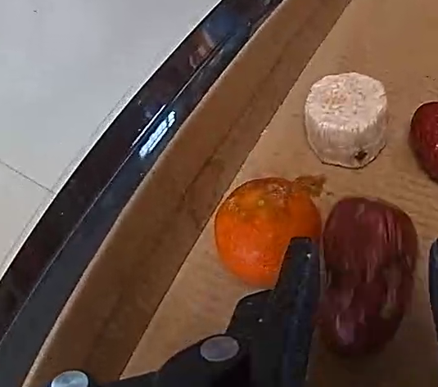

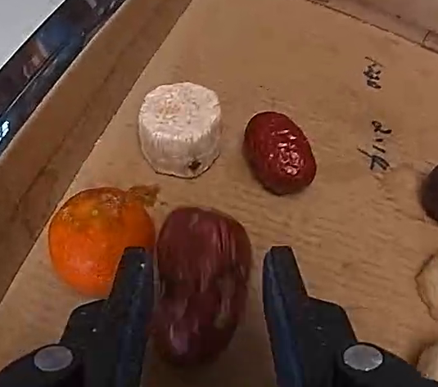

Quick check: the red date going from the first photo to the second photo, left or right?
Left

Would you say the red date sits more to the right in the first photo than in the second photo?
Yes

